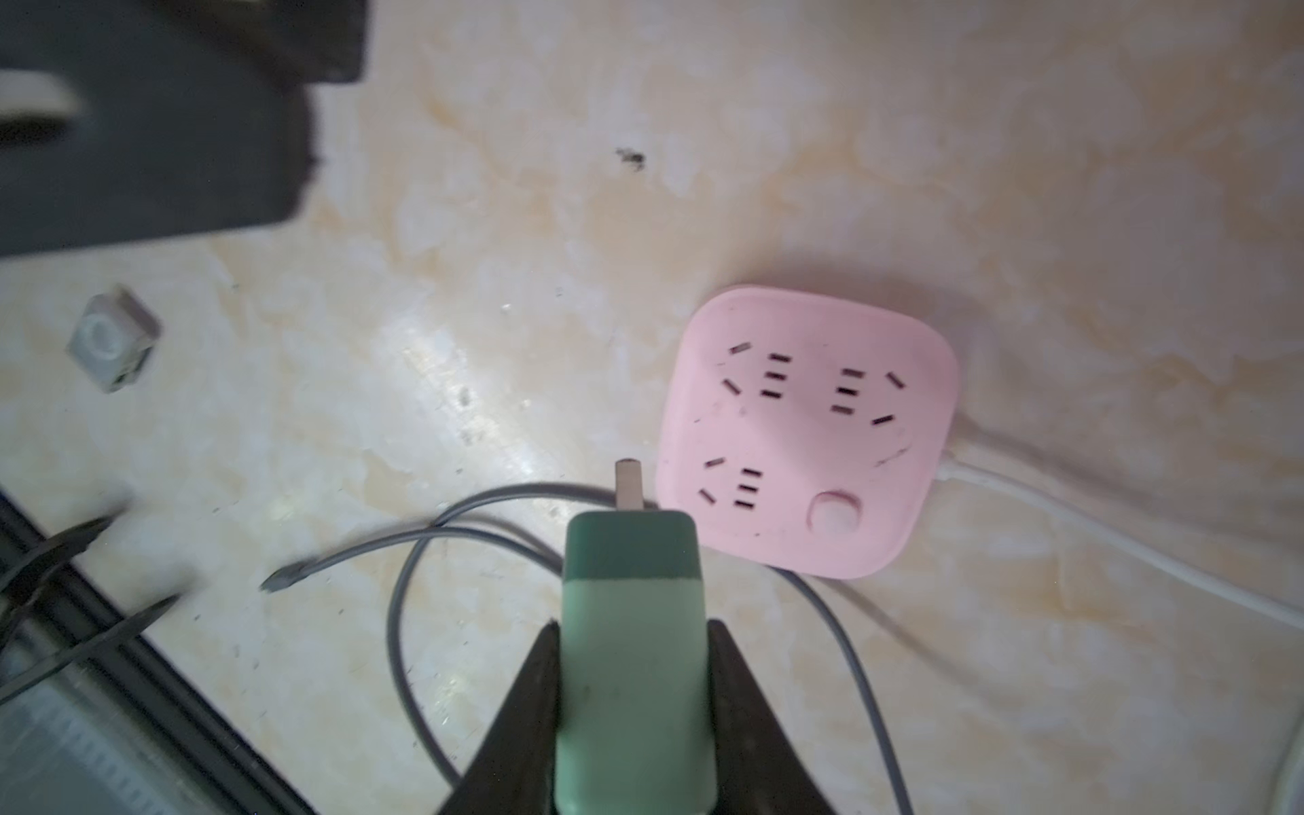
closest to cam between the pink power strip and the green plug? -> the green plug
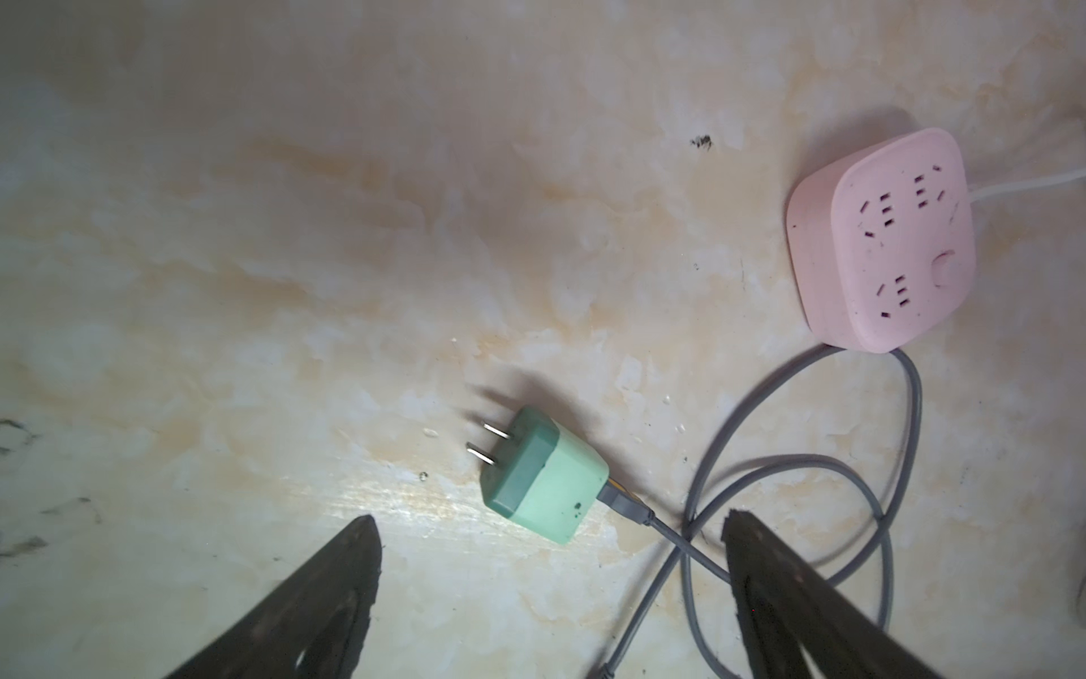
closest to cam between the green plug and the pink power strip? -> the green plug
